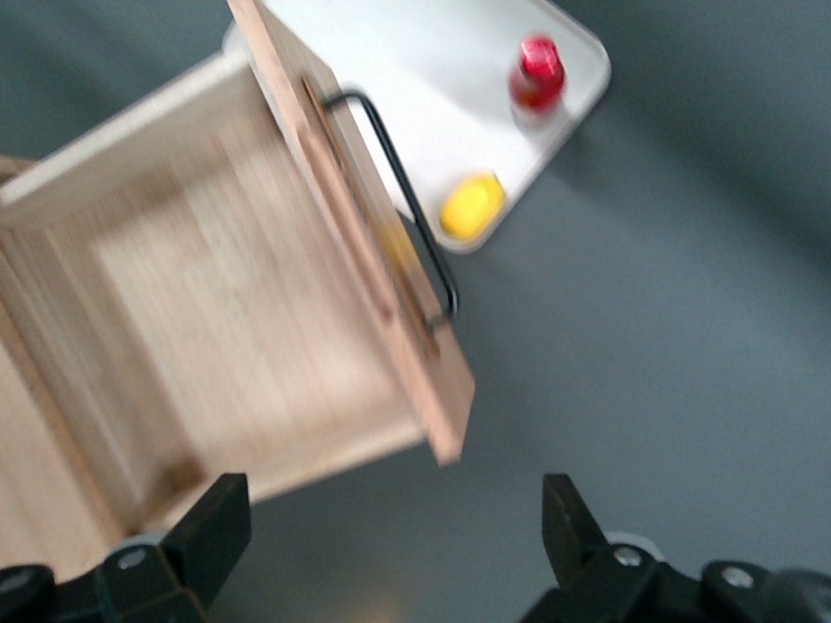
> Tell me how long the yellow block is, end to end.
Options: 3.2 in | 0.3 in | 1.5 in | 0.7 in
3.2 in
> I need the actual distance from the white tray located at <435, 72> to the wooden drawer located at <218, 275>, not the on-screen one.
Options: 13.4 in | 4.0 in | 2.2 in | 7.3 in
13.4 in
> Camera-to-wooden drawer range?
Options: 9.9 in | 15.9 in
15.9 in
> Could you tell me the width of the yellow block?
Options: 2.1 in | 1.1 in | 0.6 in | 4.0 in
2.1 in
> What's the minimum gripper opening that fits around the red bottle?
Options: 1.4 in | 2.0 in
2.0 in
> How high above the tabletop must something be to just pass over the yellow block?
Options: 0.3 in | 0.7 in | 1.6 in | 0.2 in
1.6 in
